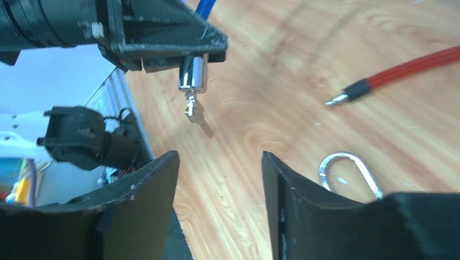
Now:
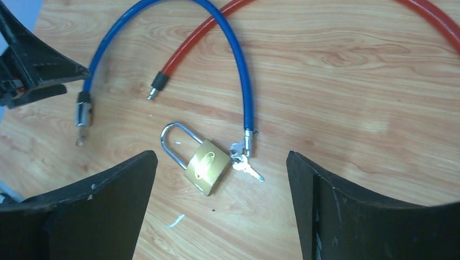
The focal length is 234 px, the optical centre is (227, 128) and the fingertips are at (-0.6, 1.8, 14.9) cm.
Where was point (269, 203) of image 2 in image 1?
out of view
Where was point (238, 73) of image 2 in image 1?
out of view
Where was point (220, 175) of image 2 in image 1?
out of view
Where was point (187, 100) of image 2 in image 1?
[385, 135]
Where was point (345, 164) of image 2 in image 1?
out of view
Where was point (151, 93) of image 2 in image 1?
[335, 99]
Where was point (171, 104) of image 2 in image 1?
[355, 126]
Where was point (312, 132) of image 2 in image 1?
out of view
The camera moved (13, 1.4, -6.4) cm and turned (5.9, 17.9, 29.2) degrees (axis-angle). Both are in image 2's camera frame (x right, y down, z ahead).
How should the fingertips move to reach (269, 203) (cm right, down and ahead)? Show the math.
Match in image 1: out of view, so can't triangulate
Estimated depth ≈ 26.4 cm
Right of the camera = (x - centre x) * depth / focal length = (269 - 227) * 26.4 / 234 = 4.7 cm
Down from the camera = (y - centre y) * depth / focal length = (203 - 128) * 26.4 / 234 = 8.5 cm
From the fingertips = (right, down, depth) - fingertips = (4.7, 8.5, 26.4) - (-0.6, 1.8, 14.9) = (5.3, 6.7, 11.5) cm
Is that point where the fingertips would close? no
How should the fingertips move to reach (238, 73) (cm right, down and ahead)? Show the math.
Match in image 1: out of view, so can't triangulate
Estimated depth ≈ 29.2 cm
Right of the camera = (x - centre x) * depth / focal length = (238 - 227) * 29.2 / 234 = 1.4 cm
Down from the camera = (y - centre y) * depth / focal length = (73 - 128) * 29.2 / 234 = -6.9 cm
From the fingertips = (right, down, depth) - fingertips = (1.4, -6.9, 29.2) - (-0.6, 1.8, 14.9) = (2.0, -8.7, 14.3) cm
Is that point where the fingertips would close? no
